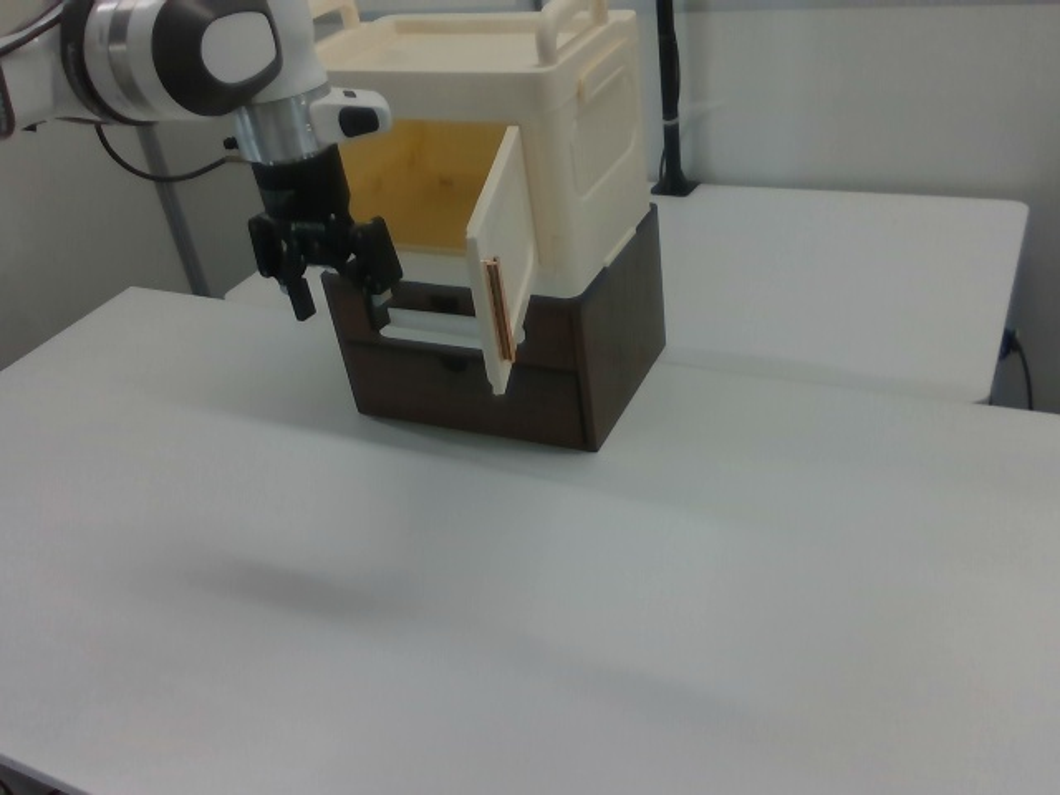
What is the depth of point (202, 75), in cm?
70.8
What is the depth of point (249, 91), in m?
0.754
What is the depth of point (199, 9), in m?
0.701
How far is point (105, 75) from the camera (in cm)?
72.4
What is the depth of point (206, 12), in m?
0.702
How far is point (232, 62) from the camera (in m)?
0.723
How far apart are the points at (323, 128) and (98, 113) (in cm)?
17.0
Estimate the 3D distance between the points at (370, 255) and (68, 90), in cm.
25.9
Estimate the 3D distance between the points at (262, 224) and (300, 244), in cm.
5.1
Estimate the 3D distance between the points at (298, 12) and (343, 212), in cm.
16.5
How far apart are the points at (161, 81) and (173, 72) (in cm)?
1.1
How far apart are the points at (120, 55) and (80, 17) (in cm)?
5.5
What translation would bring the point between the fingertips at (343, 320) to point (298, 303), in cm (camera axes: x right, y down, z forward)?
-4.4, -1.6, 0.8
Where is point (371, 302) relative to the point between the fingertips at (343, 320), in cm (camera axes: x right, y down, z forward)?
3.3, -1.3, -4.4
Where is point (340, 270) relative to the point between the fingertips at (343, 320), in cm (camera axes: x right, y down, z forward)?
0.8, -3.9, -5.9
